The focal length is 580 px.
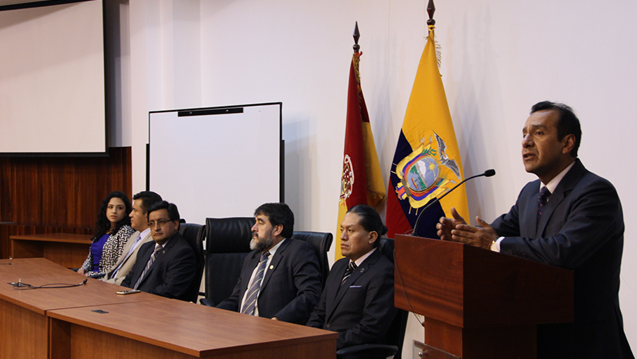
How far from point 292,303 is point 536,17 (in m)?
2.14

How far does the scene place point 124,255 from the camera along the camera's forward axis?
4571 mm

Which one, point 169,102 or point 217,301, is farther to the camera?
point 169,102

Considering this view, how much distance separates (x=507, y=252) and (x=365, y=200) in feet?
7.36

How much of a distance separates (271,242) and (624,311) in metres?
1.95

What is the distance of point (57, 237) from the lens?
21.5 ft

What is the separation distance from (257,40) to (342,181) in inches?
79.0

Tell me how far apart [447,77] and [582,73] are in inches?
39.0

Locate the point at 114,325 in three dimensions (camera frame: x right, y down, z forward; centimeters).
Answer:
(-86, 61, 243)

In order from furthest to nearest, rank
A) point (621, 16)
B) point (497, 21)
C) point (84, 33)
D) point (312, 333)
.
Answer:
point (84, 33), point (497, 21), point (621, 16), point (312, 333)

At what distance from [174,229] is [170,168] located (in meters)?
1.51

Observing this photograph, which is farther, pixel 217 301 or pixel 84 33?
pixel 84 33

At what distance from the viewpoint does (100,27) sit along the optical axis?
6385mm

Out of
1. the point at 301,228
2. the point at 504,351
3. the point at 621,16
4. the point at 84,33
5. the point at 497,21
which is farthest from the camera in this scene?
the point at 84,33

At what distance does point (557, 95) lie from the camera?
10.4 feet

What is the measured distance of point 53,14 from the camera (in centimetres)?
673

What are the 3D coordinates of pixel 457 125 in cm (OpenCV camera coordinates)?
(92, -35, 381)

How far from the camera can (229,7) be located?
5.78 meters

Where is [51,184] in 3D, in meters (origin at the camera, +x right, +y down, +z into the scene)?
(-3.27, 0.06, 7.09)

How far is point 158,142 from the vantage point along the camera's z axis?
555 cm

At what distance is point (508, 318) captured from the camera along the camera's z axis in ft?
5.54

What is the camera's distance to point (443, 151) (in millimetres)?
3535

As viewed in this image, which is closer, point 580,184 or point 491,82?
point 580,184
